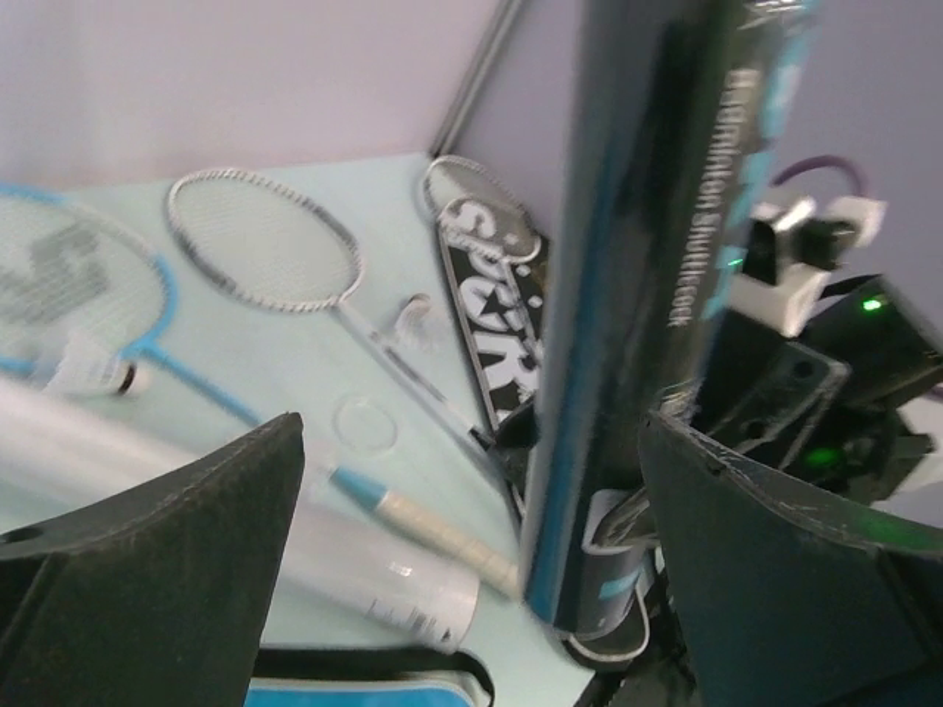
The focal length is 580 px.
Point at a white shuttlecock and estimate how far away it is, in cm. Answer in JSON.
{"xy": [74, 364], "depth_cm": 42.8}
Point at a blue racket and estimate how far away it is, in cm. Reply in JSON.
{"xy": [74, 265], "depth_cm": 53.6}
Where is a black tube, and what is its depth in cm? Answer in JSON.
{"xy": [679, 102], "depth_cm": 15.4}
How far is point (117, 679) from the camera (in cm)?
7.4
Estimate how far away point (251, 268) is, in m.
0.64
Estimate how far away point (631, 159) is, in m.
0.17
